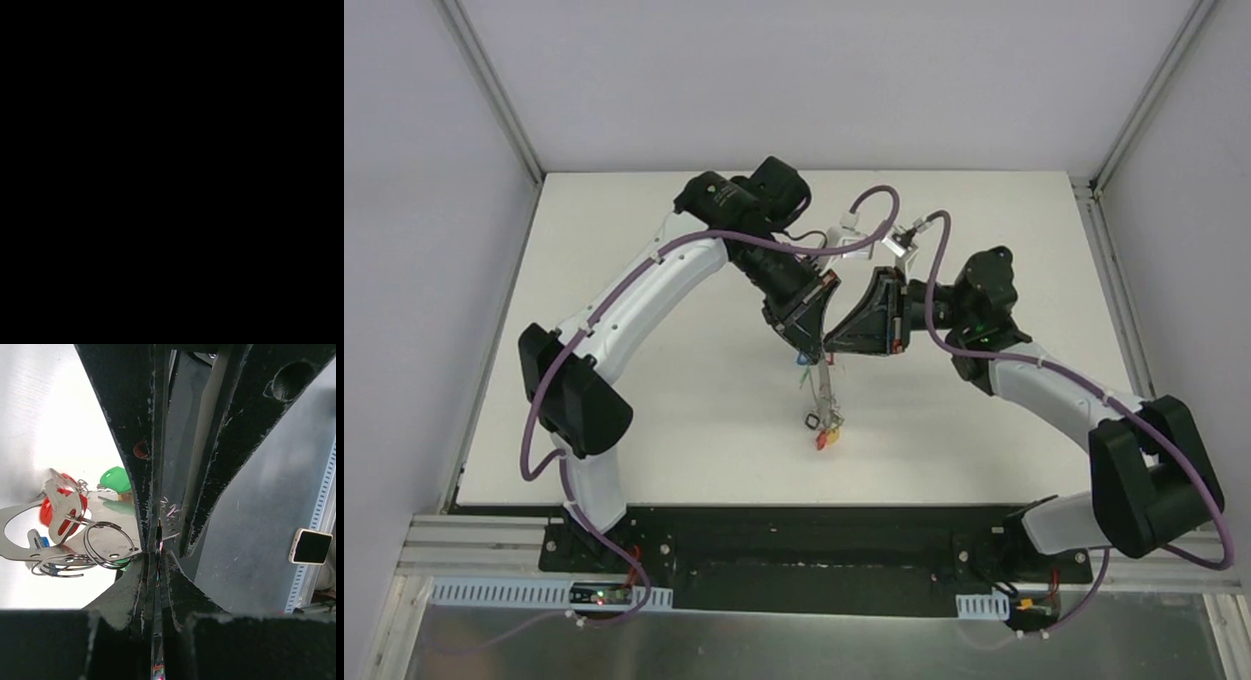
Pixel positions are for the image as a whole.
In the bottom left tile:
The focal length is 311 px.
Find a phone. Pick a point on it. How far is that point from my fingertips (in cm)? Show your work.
Where the fingertips would meet: pixel (158, 556), depth ~ 14.9 cm
Phone: pixel (310, 547), depth ~ 71.5 cm
Ahead = object depth - fingertip depth = 71.5 - 14.9 = 56.6 cm
Right of the fingertips ~ 34.7 cm
Down from the fingertips ~ 5.0 cm
Straight-line distance = sqrt(ahead**2 + right**2 + down**2) = sqrt(56.6**2 + 34.7**2 + 5.0**2) = 66.6 cm
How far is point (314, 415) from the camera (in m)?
0.62
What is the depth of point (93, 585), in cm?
40.6
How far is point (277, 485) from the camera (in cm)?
60.2
